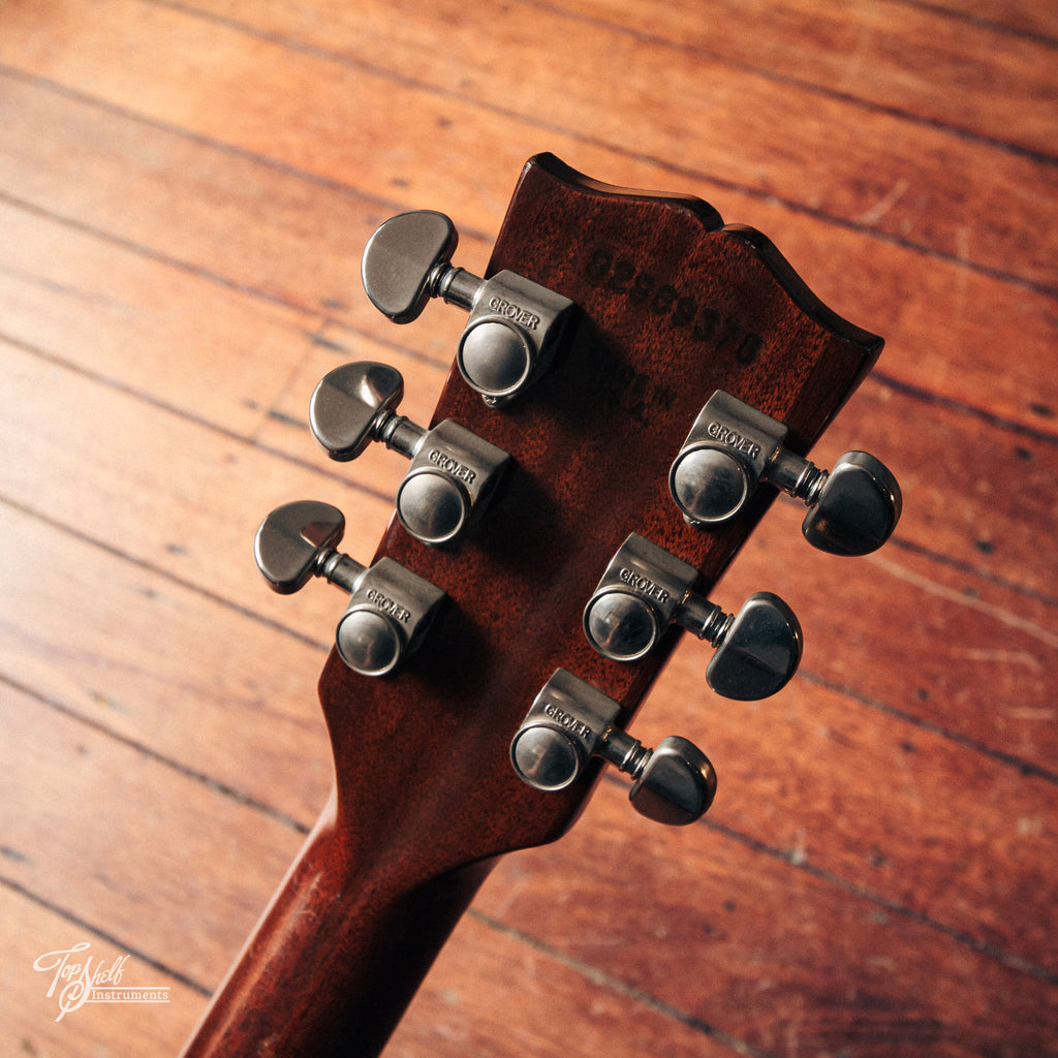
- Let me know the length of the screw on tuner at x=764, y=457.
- 0.048 meters
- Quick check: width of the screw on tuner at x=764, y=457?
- 0.024 meters
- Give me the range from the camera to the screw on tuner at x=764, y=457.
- 0.304 meters
